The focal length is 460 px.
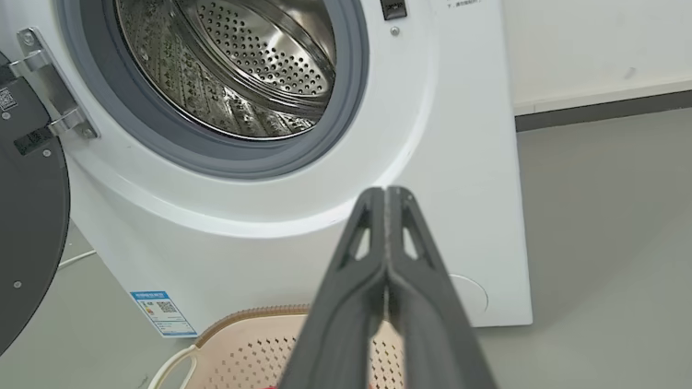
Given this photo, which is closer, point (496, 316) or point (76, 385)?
point (496, 316)

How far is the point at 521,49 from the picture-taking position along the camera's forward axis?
0.96 meters

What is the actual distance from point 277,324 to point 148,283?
0.774 ft

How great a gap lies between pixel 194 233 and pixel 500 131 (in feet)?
1.39

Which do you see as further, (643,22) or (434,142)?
(643,22)

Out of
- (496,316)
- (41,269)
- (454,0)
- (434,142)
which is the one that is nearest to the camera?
(454,0)

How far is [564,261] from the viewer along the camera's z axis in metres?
0.74

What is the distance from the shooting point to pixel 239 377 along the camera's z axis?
2.161 ft

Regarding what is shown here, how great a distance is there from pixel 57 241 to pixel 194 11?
501 millimetres

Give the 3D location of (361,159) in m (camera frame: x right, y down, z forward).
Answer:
(0.018, -0.042, 0.534)

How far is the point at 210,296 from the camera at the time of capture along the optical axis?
2.353 feet

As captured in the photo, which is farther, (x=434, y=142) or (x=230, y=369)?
(x=230, y=369)

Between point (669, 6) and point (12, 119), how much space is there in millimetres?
1128

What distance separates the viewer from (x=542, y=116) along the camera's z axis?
1038 millimetres

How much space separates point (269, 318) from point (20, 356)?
25.86 inches

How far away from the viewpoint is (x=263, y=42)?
0.87 metres

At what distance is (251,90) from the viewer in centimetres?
89.5

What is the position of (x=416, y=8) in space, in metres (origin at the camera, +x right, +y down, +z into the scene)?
(0.066, -0.176, 0.421)

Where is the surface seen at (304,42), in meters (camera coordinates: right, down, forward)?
(-0.080, -0.289, 0.861)

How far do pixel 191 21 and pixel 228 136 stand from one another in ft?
1.19

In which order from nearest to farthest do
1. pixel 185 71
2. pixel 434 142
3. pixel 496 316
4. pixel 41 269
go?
pixel 434 142 < pixel 41 269 < pixel 496 316 < pixel 185 71

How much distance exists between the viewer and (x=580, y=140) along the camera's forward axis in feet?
3.25

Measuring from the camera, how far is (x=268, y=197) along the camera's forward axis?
0.60m
